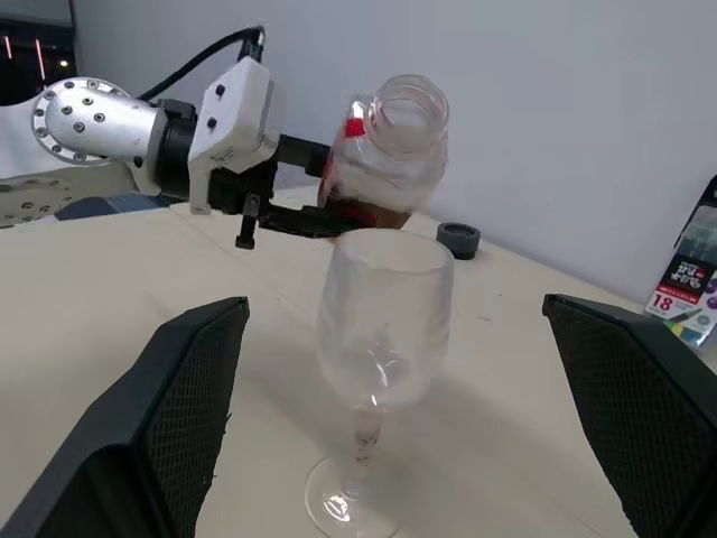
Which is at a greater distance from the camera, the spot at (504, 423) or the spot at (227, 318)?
spot at (504, 423)
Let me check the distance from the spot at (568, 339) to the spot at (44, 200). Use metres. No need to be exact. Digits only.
0.28
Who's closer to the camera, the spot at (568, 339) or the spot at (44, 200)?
spot at (568, 339)
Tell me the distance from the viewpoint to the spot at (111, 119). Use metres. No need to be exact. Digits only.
0.24
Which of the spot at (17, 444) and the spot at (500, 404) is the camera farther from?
spot at (500, 404)
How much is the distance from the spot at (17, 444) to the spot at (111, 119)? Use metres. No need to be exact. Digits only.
0.22
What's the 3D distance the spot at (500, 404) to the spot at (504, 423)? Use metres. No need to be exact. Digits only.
0.02
